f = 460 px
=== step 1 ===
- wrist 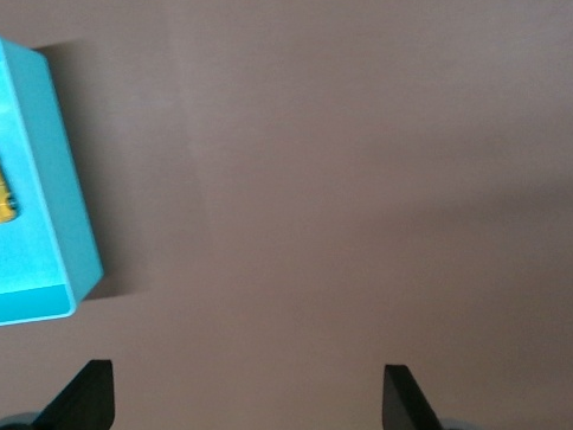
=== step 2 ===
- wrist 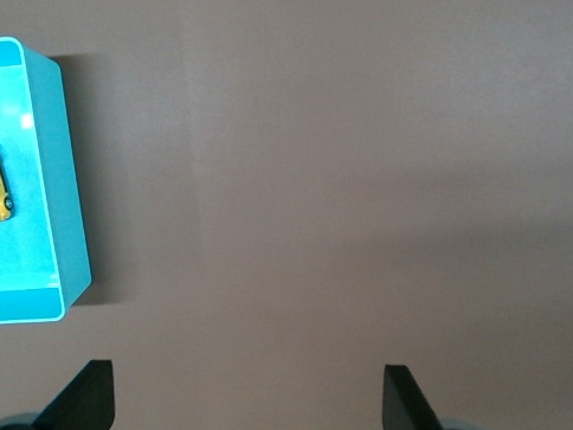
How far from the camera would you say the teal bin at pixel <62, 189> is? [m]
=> Estimated at 0.556 m.
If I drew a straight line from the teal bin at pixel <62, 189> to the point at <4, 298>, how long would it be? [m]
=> ~0.185 m
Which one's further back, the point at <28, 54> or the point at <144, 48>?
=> That's the point at <144, 48>.
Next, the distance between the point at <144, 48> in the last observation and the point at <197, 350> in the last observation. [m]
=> ~0.412 m
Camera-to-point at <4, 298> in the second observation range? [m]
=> Close to 0.605 m.
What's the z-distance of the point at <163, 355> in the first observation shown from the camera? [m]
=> Around 0.644 m.
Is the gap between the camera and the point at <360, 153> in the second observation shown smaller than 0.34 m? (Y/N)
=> N
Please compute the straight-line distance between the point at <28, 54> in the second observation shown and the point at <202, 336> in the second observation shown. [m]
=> The distance is about 0.409 m.
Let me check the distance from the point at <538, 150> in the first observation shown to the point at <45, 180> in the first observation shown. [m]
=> Approximately 0.581 m.
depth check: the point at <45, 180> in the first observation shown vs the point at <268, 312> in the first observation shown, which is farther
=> The point at <268, 312> in the first observation shown, by depth.
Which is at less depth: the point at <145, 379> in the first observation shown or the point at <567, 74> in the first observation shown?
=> The point at <567, 74> in the first observation shown, it seems.
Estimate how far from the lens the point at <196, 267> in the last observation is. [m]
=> Looks like 0.625 m.
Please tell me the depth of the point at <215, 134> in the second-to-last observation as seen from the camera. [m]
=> The point at <215, 134> in the second-to-last observation sits about 0.573 m away.
